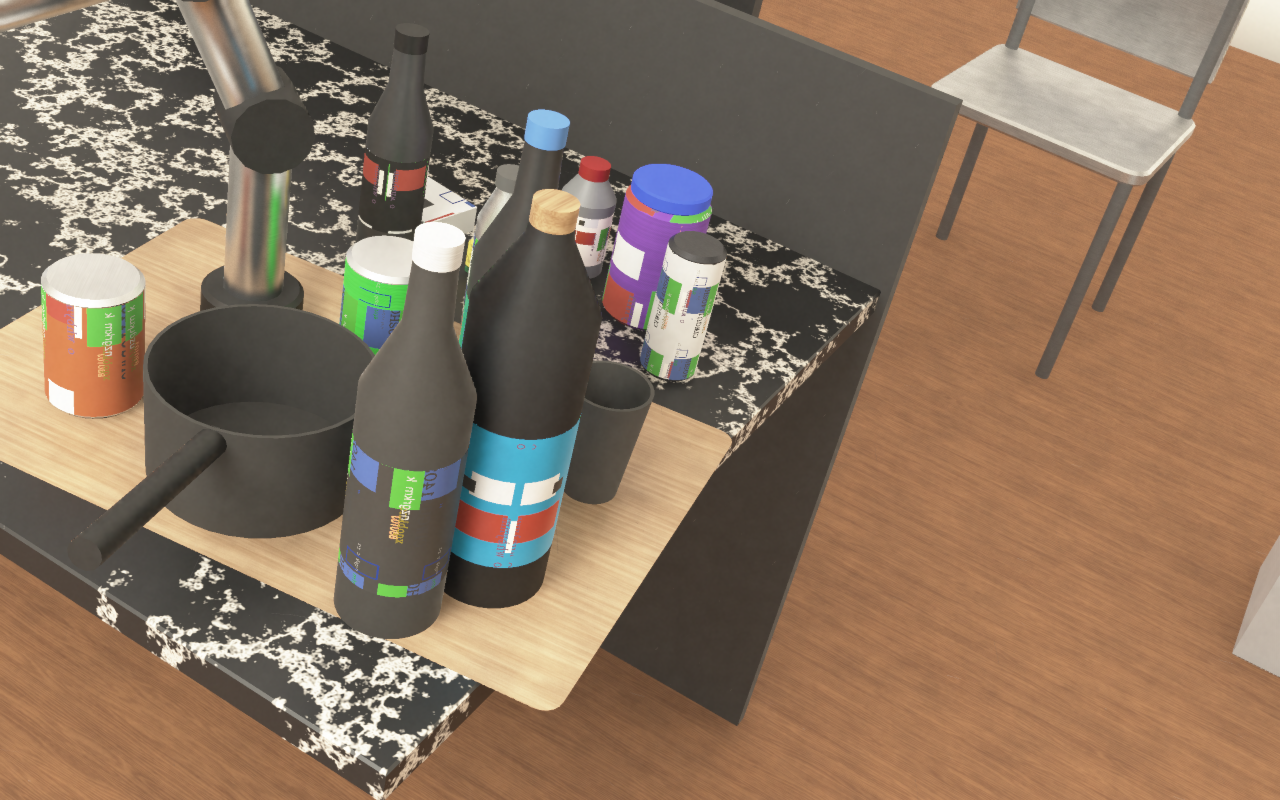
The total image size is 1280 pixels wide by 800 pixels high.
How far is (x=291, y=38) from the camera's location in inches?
70.26

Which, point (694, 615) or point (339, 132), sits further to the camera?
point (694, 615)

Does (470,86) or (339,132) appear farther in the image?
(470,86)

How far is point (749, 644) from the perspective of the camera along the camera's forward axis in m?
1.876

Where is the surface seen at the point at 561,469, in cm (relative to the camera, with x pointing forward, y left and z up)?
(100.2, 5.4, -4.8)

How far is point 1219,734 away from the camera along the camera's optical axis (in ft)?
6.993

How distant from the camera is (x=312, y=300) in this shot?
132.6 cm

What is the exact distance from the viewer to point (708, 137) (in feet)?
5.226

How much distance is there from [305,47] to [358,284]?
698mm

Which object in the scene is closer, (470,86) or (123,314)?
(123,314)

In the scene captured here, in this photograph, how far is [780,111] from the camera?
1537mm

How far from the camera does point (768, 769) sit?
1898mm

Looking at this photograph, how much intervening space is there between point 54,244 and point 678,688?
1.028m

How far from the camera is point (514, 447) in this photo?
0.966 m

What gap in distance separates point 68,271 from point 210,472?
207 millimetres

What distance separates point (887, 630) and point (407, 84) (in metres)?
1.215

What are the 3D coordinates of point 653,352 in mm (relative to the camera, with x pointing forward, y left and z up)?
(1324, -12, 43)

